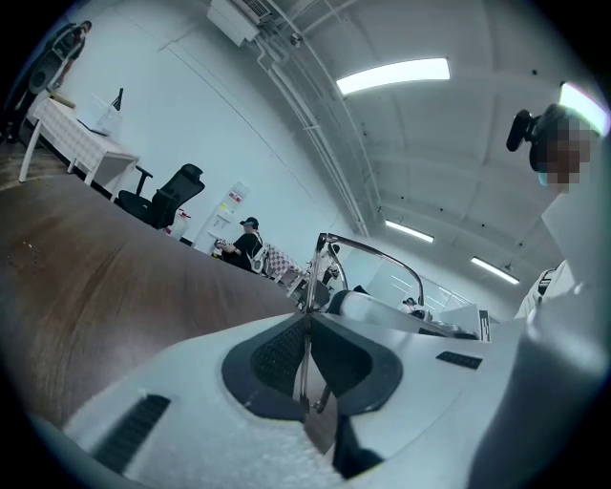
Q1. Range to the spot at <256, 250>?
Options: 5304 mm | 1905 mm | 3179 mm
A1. 1905 mm

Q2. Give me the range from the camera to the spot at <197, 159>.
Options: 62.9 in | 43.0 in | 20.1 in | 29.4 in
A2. 62.9 in

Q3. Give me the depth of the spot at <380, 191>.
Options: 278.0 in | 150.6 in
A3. 150.6 in

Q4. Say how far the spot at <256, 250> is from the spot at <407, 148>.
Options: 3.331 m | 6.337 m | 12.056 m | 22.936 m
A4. 3.331 m

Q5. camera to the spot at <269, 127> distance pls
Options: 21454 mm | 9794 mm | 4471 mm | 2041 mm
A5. 2041 mm

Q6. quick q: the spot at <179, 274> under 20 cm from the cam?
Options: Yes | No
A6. No

